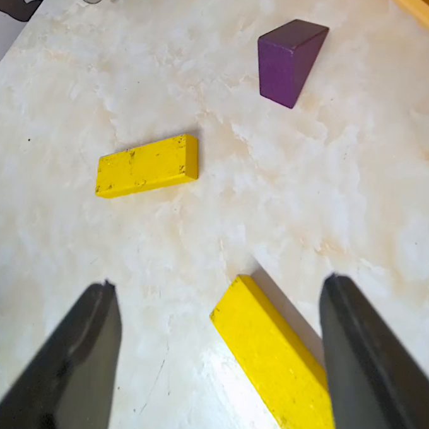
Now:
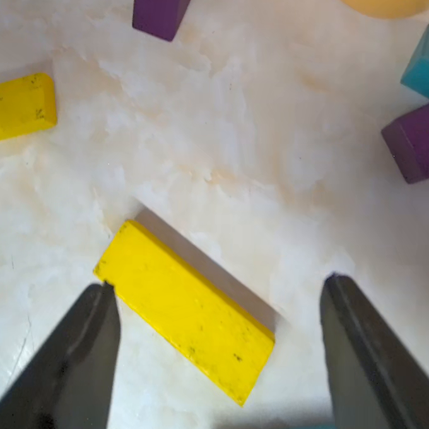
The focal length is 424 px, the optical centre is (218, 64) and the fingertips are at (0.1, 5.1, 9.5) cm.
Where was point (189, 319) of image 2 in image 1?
[284, 388]
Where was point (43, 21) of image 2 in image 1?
[194, 88]
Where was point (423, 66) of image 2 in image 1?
out of view
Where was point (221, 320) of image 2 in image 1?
[312, 399]
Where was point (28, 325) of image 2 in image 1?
[166, 349]
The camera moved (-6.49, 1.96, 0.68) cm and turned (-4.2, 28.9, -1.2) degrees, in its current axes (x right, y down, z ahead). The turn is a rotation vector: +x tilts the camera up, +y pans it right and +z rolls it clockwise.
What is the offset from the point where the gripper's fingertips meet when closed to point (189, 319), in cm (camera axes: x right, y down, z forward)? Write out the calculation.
Same point in image 1: (284, 388)
Lens distortion: small
Corrected for the turn = (284, 388) rotated by (4.2, -28.9, 1.2) degrees = (59, 356)
Parallax in x = 59 − 189 = -130 px
Pixels from centre = 59 − 218 = -159 px
Depth = (focal length × move right − pixels from centre × move ahead) ÷ parallax = (424 × (-6.49) − (-159) × 0.68) ÷ (-130) = (-2751.76 − (-108.12)) ÷ (-130) = -2643.64 ÷ (-130) = 20.3 cm
Right of the camera ≈ -1.4 cm
Down from the camera ≈ 11.4 cm
From the fingertips = (right, down, depth) − fingertips = (-1.4, 11.4, 20.3) − (0.1, 5.1, 9.5) = (-1.5, 6.3, 10.8) cm
If I closed now, would that point be between the fingertips? no
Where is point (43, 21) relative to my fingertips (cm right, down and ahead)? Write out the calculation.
Same point in image 1: (194, 88)
Lens distortion: small
Corrected for the turn = (194, 88) rotated by (4.2, -28.9, 1.2) degrees = (-49, 55)
Parallax in x = -49 − 43 = -92 px
Pixels from centre = -49 − 218 = -267 px
Depth = (focal length × move right − pixels from centre × move ahead) ÷ parallax = (424 × (-6.49) − (-267) × 0.68) ÷ (-92) = (-2751.76 − (-181.56)) ÷ (-92) = -2570.2 ÷ (-92) = 27.9 cm
Right of the camera ≈ -11.5 cm
Down from the camera ≈ -2.6 cm
From the fingertips = (right, down, depth) − fingertips = (-11.5, -2.6, 27.9) − (0.1, 5.1, 9.5) = (-11.6, -7.7, 18.4) cm
If I closed now, would that point be between the fingertips? no
